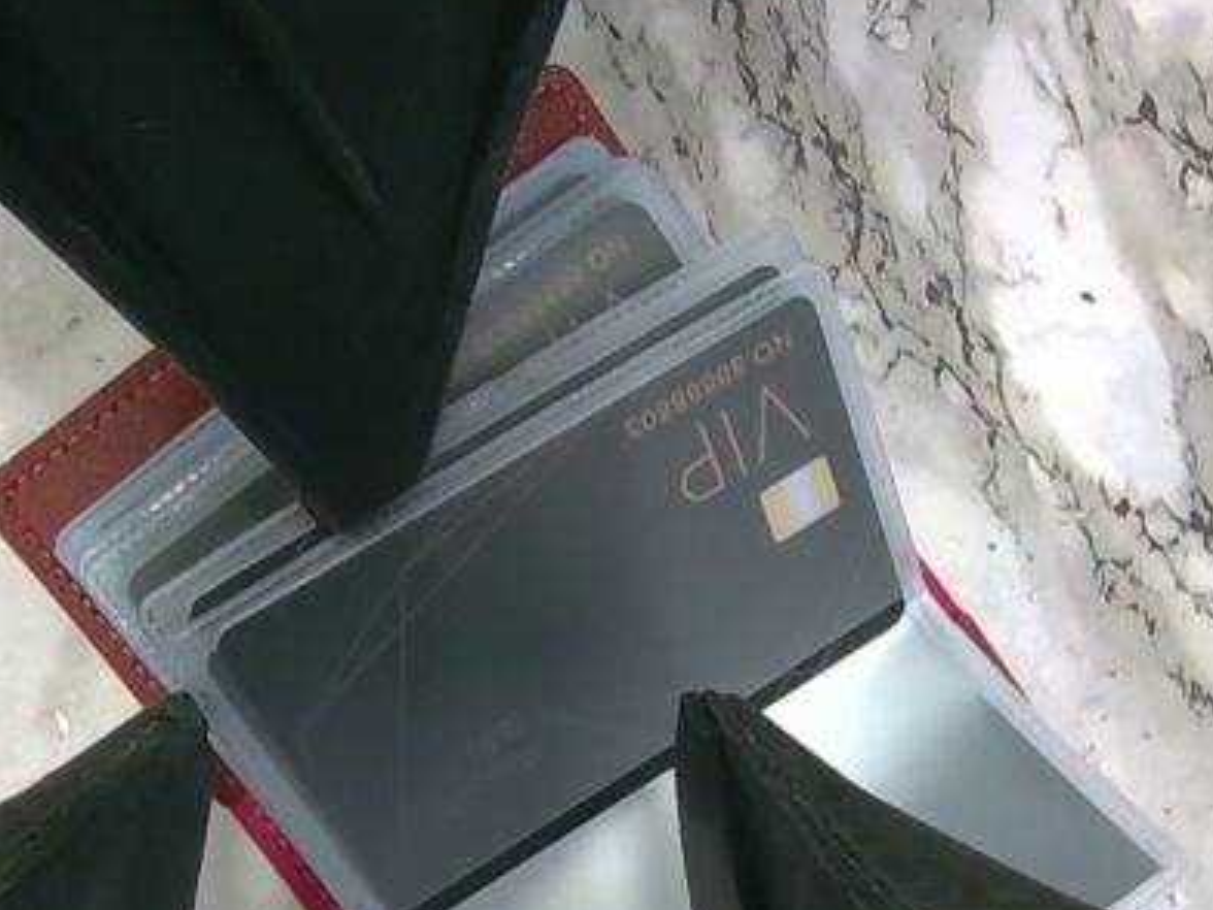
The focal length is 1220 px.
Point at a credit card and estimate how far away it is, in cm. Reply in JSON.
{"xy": [468, 682], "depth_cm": 15.3}
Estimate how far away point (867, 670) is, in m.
0.175
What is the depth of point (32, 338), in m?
0.175
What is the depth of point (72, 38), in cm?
9.4
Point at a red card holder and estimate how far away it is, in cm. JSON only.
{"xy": [97, 447], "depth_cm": 17.4}
